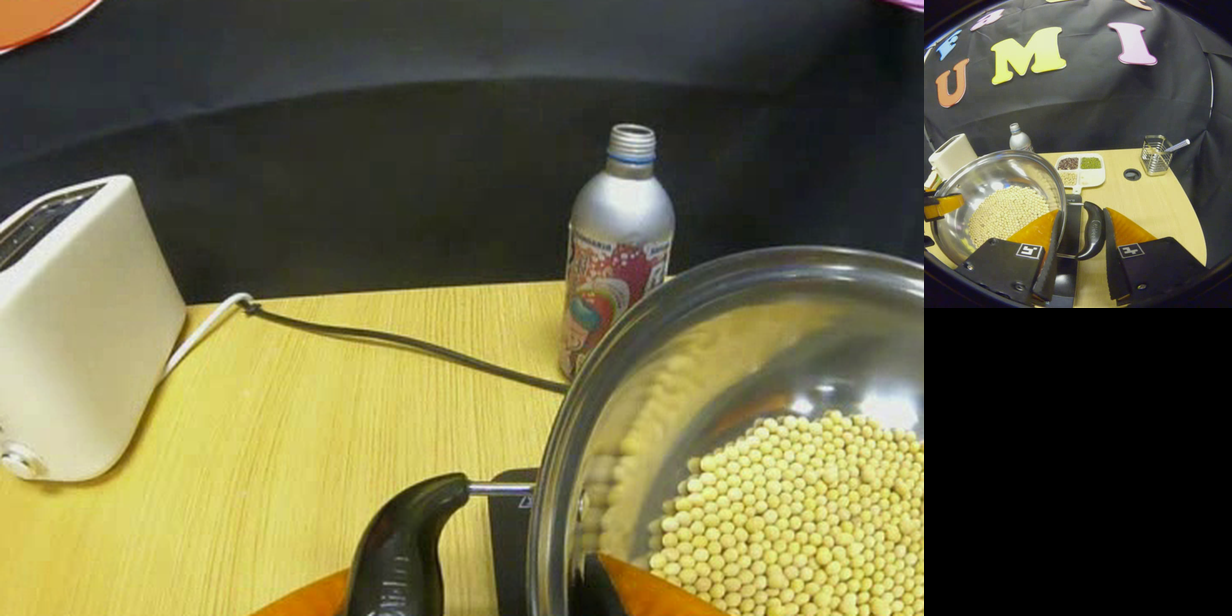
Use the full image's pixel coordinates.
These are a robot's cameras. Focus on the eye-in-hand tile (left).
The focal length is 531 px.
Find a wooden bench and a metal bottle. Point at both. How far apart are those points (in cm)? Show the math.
Wooden bench: pixel (236, 485), depth: about 27.7 cm
Metal bottle: pixel (617, 244), depth: about 26.4 cm
Offset in the image plane: about 26.4 cm
Depth offset = 27.7 - 26.4 = 1.3 cm
Straight-line distance = sqrt(offset in the image plane^2 + depth offset^2) = sqrt(26.4^2 + 1.3^2) = 26.4 cm
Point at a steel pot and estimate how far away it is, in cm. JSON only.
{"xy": [853, 401], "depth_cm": 20.4}
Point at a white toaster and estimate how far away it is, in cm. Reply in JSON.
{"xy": [46, 326], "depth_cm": 22.7}
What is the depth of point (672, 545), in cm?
17.0
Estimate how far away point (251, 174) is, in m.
0.450
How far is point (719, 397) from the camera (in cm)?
20.0
